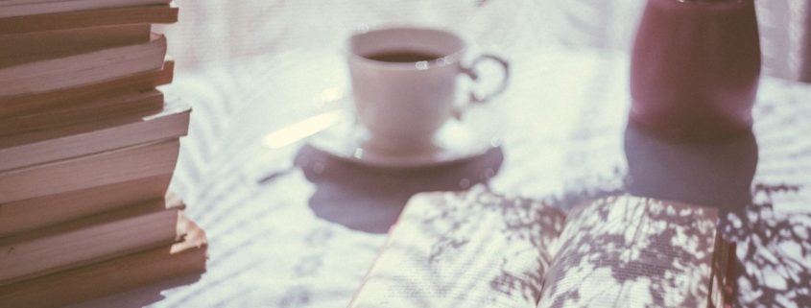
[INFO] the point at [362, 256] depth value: 76.5 cm
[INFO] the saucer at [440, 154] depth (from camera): 85.8 cm
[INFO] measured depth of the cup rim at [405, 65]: 84.6 cm
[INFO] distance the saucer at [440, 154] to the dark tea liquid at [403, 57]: 9.0 cm
